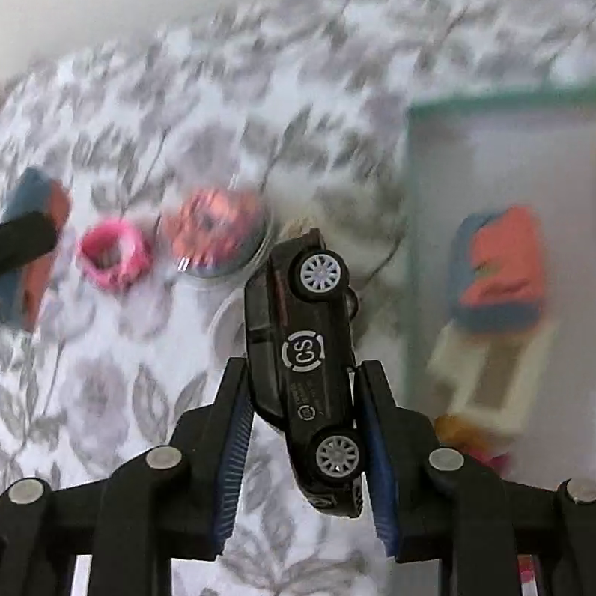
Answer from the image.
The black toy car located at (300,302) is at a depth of 0.108 meters.
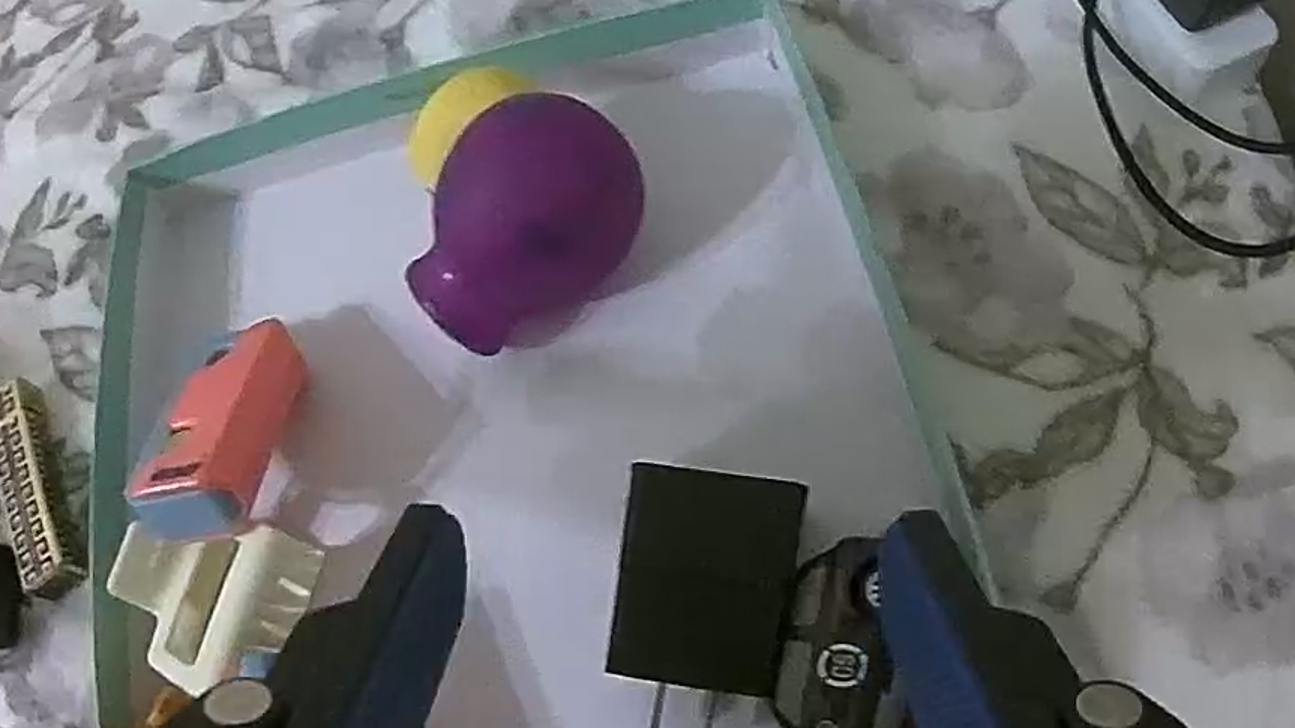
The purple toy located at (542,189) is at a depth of 0.227 meters.
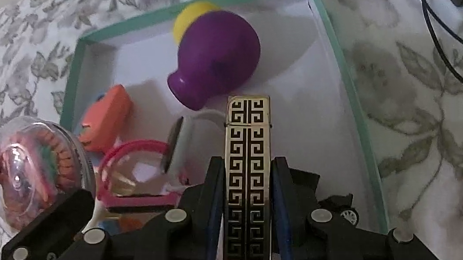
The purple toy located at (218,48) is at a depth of 0.166 meters.
